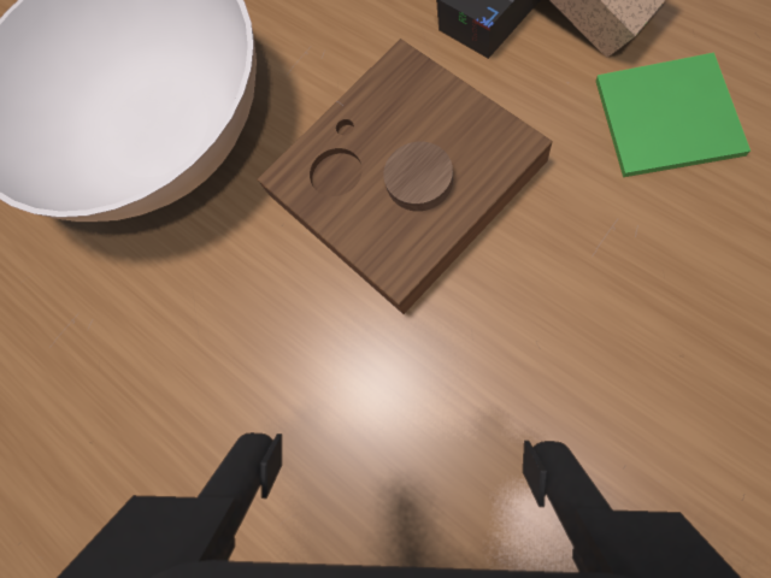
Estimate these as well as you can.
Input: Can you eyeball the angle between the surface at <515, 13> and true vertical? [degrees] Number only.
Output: 0
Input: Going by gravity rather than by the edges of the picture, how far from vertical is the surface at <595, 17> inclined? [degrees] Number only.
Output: 0
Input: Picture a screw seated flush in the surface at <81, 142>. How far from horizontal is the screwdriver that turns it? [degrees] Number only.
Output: 57
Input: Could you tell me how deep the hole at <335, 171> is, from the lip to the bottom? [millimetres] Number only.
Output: 6
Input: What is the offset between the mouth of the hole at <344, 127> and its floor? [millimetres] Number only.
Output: 6
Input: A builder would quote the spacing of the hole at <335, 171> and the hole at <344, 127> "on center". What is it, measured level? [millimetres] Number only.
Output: 28
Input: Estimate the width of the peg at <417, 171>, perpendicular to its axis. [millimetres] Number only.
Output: 36
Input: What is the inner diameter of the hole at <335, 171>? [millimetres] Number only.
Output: 30
